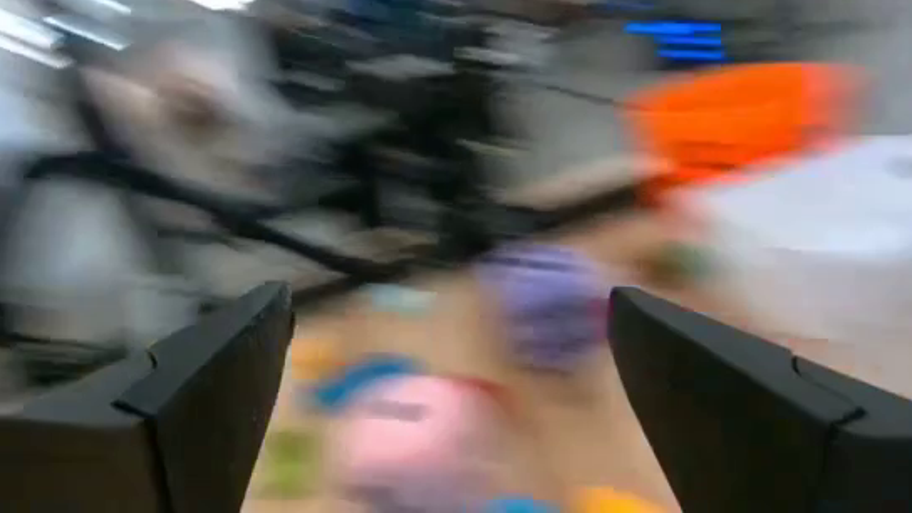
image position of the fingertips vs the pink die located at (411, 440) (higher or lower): higher
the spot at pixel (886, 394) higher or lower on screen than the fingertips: lower
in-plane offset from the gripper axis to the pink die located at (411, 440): left: 0.004 m and down: 0.179 m
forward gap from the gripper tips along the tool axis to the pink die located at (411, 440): 0.155 m
